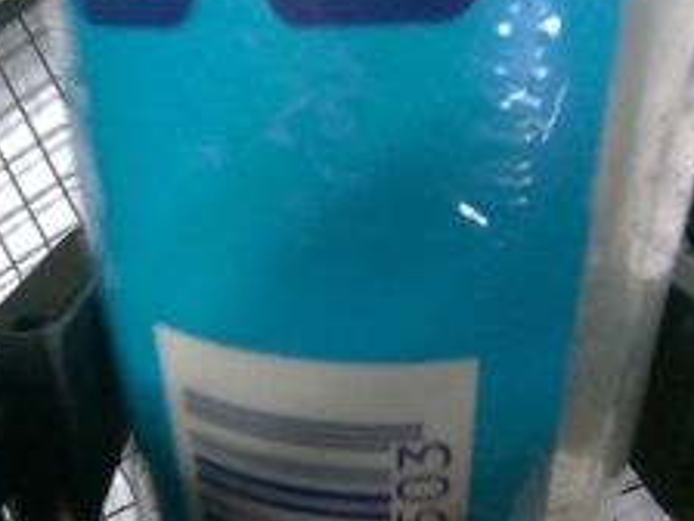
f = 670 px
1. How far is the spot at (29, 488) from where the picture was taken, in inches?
Approximately 3.1 in.
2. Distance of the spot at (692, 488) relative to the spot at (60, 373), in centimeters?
roughly 7.6 cm
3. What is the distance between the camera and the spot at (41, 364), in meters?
Roughly 0.072 m from the viewpoint.
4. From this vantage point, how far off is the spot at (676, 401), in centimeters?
8.2 cm from the camera.
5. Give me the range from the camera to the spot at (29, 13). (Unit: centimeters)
Looks like 18.8 cm.
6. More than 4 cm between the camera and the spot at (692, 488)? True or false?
True.
